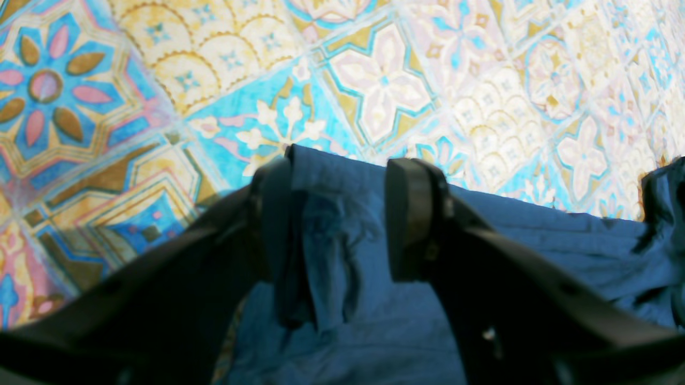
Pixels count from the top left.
Question: Is the surface at (x=592, y=268) less than 500mm out from the lens?
Answer: yep

Question: How far from the camera would you say the surface at (x=76, y=83) is in mm?
Answer: about 152mm

Question: Estimate depth: the surface at (x=293, y=120). (in mm)
Answer: about 192mm

Question: Tell me the distance between the camera and the surface at (x=416, y=66). (in mm)
Answer: about 227mm

Question: I'd like the distance from the camera to the surface at (x=297, y=162). (in mm)
Answer: about 179mm

Question: How far does the surface at (x=630, y=202) lie from the point of view of this shot in mm?
Answer: about 332mm

Question: How far back from the lens is the surface at (x=138, y=244) in mm?
Answer: about 160mm

Question: Find the distance between the surface at (x=138, y=244) and the surface at (x=76, y=83). (in mm)
Answer: about 92mm

